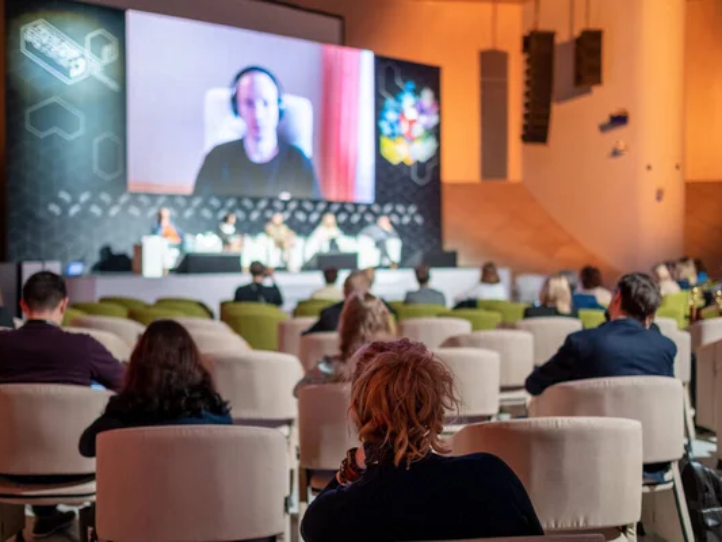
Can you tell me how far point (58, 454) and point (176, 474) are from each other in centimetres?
94

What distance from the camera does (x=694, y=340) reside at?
19.8 feet

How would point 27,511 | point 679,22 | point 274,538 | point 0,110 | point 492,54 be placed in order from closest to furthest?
point 274,538, point 27,511, point 0,110, point 679,22, point 492,54

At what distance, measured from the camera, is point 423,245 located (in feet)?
55.2

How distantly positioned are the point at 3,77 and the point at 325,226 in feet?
15.9

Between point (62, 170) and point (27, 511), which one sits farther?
point (62, 170)

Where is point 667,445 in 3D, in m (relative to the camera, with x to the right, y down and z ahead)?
(0.98, 0.56, 3.15)

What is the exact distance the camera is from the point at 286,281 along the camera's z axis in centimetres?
1212

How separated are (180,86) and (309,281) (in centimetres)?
349

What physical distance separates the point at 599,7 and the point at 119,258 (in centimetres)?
866

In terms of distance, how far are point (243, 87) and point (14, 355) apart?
11.2 meters

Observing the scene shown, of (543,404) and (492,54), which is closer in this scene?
(543,404)

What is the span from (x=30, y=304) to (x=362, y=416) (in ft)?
7.28

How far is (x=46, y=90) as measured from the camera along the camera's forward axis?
491 inches

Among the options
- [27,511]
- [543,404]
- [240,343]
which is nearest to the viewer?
[543,404]

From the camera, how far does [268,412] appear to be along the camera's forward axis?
399cm

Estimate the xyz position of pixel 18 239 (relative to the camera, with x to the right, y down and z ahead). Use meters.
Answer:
(-4.30, -0.40, 12.31)

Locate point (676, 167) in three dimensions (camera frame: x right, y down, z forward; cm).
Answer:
(499, -164, 1558)

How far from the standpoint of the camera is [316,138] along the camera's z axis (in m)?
15.2

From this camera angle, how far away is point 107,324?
5.63m

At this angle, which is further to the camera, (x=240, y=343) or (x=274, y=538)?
(x=240, y=343)

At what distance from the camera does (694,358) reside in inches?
247

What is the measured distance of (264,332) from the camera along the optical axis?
6742 mm
